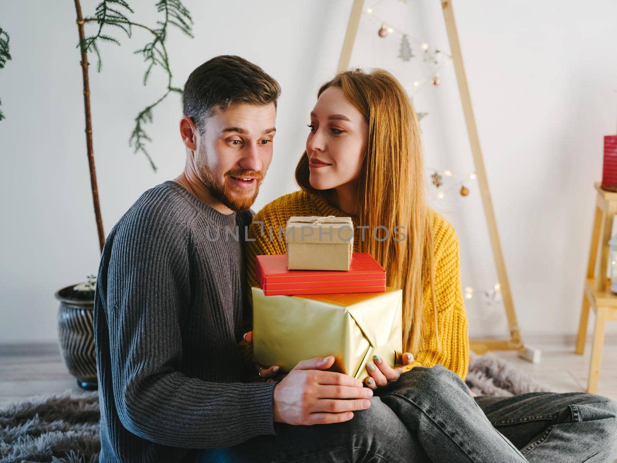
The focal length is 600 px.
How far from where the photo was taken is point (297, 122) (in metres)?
2.30

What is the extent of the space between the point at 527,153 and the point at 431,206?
16.7 inches

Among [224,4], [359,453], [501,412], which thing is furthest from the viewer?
[224,4]

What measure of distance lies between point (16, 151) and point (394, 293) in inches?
69.7

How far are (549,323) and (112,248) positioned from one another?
6.50 ft

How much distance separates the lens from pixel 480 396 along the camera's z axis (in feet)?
5.00

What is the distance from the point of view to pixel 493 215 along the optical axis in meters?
2.20

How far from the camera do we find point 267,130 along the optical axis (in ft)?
3.95

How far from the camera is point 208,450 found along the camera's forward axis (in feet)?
3.62

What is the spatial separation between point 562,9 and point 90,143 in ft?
5.79

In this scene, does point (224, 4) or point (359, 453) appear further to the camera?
point (224, 4)

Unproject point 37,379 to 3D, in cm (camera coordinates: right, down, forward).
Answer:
(-98, 53, 216)

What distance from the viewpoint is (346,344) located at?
0.96m

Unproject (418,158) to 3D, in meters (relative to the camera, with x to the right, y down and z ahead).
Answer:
(0.27, -0.18, 1.45)

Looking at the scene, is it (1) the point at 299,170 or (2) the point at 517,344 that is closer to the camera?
(1) the point at 299,170

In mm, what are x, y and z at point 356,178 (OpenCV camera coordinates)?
(115, -128, 1453)

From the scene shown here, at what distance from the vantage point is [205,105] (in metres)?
1.16

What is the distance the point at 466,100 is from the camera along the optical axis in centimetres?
213

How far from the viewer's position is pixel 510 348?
2.36 metres

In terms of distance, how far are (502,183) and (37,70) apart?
5.93 ft

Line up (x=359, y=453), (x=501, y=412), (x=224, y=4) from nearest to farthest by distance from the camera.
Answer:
(x=359, y=453) → (x=501, y=412) → (x=224, y=4)

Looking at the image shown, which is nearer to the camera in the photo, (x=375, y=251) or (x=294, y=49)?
(x=375, y=251)

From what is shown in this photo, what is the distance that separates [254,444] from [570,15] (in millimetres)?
2008
